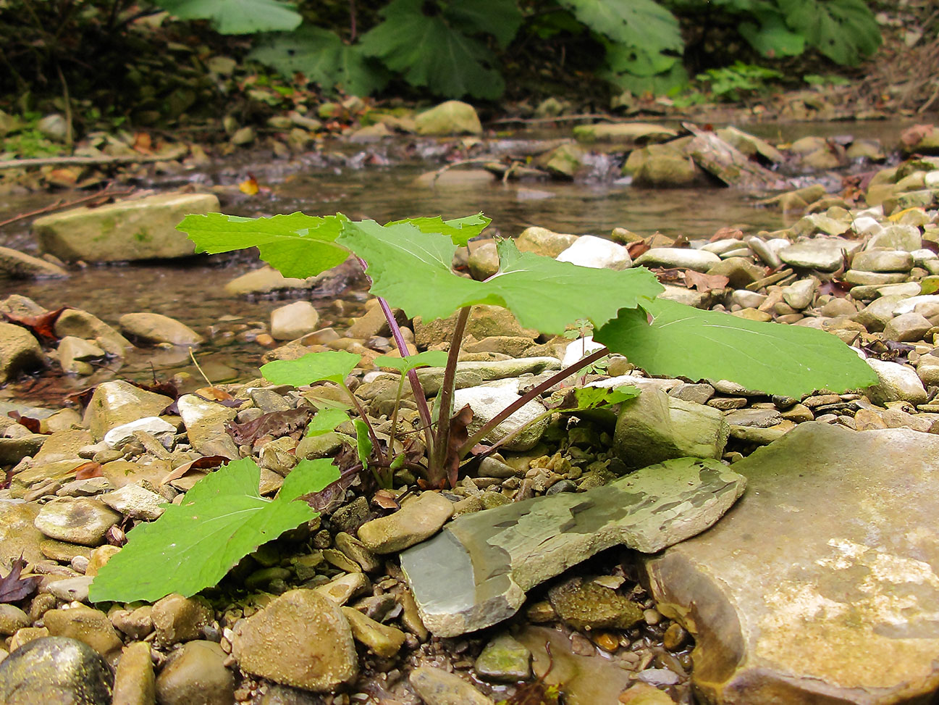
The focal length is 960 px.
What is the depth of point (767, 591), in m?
0.593
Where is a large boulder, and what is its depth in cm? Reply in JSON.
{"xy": [123, 228], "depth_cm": 176.8}
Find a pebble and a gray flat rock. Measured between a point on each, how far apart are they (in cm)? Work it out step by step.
Pebble: pixel (297, 642), depth ≈ 59.6 cm
Gray flat rock: pixel (559, 540), depth ≈ 65.3 cm
Difference in the image plane ≈ 17.6 cm
Depth difference = 65.3 − 59.6 = 5.7 cm
Total distance = √(difference in the image plane² + depth difference²) = √(17.6² + 5.7²) = 18.5 cm
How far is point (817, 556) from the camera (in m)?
0.615
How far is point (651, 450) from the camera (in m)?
0.740
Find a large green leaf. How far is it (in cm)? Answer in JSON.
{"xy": [511, 288], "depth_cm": 61.6}
